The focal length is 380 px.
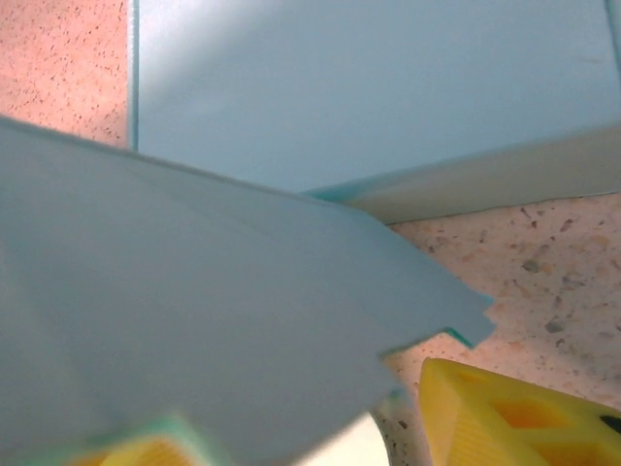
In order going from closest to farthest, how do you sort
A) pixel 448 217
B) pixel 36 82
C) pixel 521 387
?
pixel 521 387, pixel 448 217, pixel 36 82

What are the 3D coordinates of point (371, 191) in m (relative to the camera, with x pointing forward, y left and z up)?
(0.100, -0.015, 0.012)

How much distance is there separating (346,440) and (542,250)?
0.086 metres

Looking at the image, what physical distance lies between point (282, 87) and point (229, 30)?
0.107 ft

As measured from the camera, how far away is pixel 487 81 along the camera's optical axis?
7.9 cm

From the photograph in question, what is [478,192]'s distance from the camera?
0.328 feet

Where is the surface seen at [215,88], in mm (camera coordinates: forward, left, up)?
(121, 31, 47)

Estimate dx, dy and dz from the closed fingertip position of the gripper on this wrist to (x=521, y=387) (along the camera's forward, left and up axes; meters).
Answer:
(-0.020, -0.039, 0.005)

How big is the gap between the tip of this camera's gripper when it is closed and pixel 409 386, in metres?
0.044

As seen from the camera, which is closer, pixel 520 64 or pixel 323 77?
pixel 520 64

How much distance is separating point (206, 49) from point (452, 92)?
3.31 inches

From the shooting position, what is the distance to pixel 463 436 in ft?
0.222

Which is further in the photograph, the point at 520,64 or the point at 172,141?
the point at 172,141

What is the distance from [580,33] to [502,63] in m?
0.013

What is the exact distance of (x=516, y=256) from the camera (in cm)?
10.9

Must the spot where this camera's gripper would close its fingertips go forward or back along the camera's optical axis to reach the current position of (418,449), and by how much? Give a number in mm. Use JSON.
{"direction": "forward", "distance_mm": 25}

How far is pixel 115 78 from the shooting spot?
23.0 cm

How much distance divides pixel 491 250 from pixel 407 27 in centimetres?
6.6

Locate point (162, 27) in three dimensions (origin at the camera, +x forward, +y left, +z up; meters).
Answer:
(0.139, 0.055, 0.077)

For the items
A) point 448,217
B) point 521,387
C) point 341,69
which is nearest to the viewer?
point 521,387

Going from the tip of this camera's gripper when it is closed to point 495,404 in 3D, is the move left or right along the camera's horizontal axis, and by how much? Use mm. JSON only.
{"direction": "right", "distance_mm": 33}

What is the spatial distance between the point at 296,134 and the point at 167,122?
0.056 metres

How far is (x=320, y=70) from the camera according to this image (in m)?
0.101

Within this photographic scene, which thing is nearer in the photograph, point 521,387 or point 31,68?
point 521,387

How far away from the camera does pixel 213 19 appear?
12.4cm

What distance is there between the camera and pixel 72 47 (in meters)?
0.264

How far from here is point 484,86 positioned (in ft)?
0.260
